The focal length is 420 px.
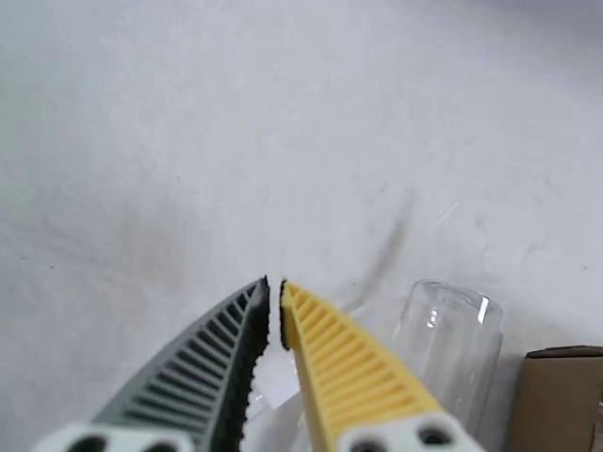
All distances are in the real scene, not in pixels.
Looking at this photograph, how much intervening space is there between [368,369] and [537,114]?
0.256m

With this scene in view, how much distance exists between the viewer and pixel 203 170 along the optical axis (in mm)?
231

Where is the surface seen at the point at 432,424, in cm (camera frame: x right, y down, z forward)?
(2.4, 3.6, 7.9)

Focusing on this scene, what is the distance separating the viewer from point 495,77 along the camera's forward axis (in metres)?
0.289

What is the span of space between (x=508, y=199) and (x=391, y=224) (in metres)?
0.076

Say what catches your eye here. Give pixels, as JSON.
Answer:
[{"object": "clear bottle", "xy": [451, 340]}]

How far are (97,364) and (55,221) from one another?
7.3 centimetres

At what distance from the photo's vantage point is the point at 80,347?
0.188 meters

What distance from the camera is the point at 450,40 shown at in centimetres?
29.6

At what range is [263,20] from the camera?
0.279 m

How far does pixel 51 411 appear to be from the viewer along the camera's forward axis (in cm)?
17.7

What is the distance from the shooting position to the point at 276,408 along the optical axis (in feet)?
0.618

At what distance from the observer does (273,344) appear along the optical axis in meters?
0.198

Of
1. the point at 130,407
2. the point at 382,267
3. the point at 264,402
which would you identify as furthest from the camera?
the point at 382,267

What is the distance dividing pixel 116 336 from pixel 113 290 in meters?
0.022

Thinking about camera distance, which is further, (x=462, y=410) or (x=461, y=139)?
(x=461, y=139)

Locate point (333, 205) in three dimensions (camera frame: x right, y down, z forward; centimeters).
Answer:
(1.7, -1.2, 23.4)

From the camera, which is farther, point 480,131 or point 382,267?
point 480,131
